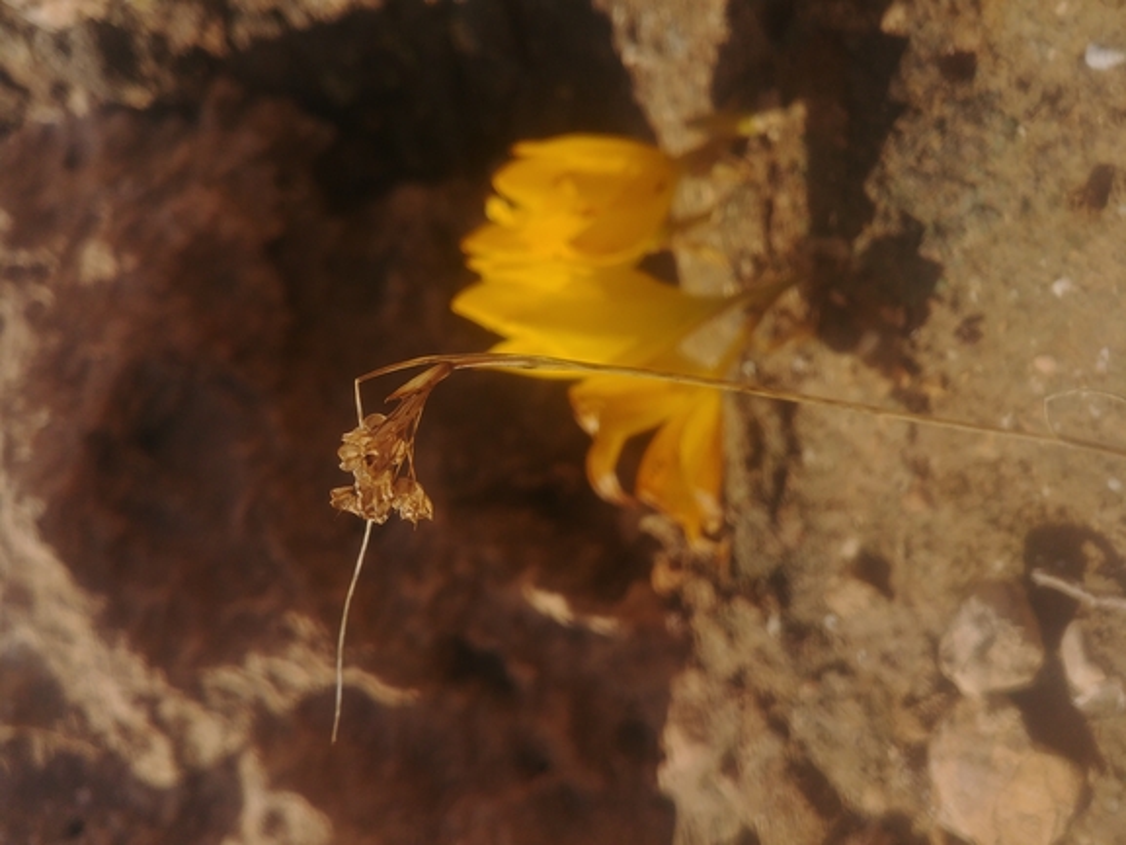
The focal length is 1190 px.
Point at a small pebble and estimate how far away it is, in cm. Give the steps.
Location: (992, 641)
Edge pixels: (972, 693), (1015, 584)
Size in the image = √((1015 − 972)² + (693 − 584)²) = 117 px
Physical size ≈ 1.7 cm
Depth = focal length × physical size / size in the image = 1190 × 1.7 / 117 = 17.3 cm
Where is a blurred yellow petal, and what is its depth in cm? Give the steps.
Location: (584, 313)
Edge pixels: (453, 305), (728, 305)
Size in the image = 728 − 453 = 275 px
Physical size ≈ 4.0 cm
Depth = focal length × physical size / size in the image = 1190 × 4.0 / 275 = 17.3 cm
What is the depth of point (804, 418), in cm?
19.0
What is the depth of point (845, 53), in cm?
17.5
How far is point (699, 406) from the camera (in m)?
0.182
